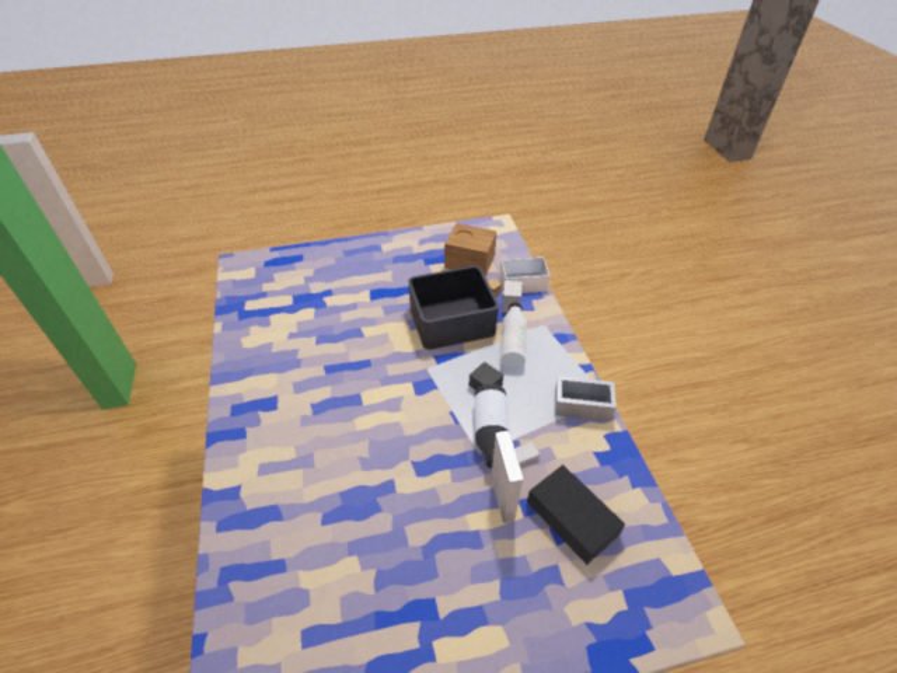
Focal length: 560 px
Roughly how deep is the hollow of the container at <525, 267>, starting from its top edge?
4.8 centimetres
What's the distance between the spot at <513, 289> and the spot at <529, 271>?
14.3 centimetres
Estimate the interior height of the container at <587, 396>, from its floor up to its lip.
4.0 centimetres
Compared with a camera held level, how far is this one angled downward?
46°
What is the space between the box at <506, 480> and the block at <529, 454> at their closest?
3.6 centimetres
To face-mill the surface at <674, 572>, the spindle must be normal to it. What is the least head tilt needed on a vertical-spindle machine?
0°
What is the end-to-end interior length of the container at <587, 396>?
9.7 centimetres
